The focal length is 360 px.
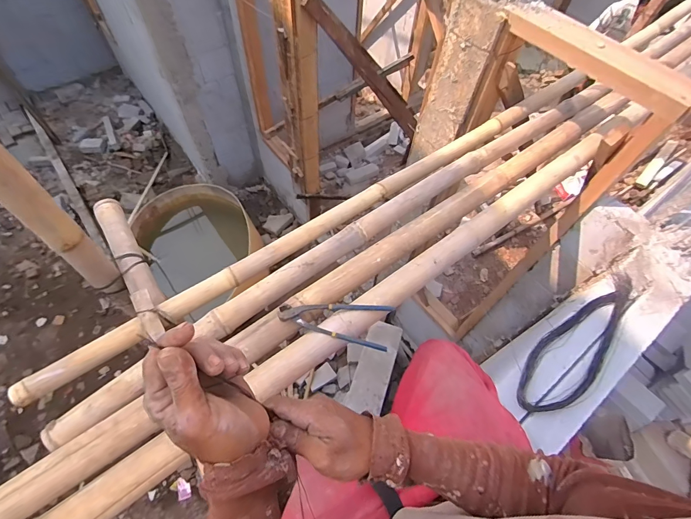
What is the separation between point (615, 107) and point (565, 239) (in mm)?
426

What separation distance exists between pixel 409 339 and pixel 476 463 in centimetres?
246.0

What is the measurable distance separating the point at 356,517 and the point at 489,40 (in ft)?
3.780

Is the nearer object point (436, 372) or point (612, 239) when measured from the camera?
point (436, 372)

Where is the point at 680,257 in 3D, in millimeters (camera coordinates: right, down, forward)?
(864, -5, 936)

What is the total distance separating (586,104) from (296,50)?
1.366m

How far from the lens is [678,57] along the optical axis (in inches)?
53.33

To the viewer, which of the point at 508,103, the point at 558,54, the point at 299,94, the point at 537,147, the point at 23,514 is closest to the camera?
the point at 23,514

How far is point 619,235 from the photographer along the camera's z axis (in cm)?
102.6

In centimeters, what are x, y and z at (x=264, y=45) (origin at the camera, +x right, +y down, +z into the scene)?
(-53.1, -139.6, 236.7)

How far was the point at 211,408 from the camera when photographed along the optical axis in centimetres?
26.3

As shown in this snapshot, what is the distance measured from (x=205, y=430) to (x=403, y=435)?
0.189 metres

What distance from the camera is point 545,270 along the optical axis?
4.357 ft

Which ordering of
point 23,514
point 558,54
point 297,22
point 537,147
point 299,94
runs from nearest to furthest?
point 23,514 < point 558,54 < point 537,147 < point 297,22 < point 299,94

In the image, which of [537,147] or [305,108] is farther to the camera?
[305,108]

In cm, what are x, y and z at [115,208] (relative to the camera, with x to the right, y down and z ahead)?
(-59.4, -13.3, 93.7)

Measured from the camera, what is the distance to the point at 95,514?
54.6 cm

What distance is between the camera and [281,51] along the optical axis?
1.934m

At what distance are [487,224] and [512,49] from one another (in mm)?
537

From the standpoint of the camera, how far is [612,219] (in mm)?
1022

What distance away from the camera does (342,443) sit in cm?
32.8

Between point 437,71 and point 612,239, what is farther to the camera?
point 437,71

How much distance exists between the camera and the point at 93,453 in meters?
0.592
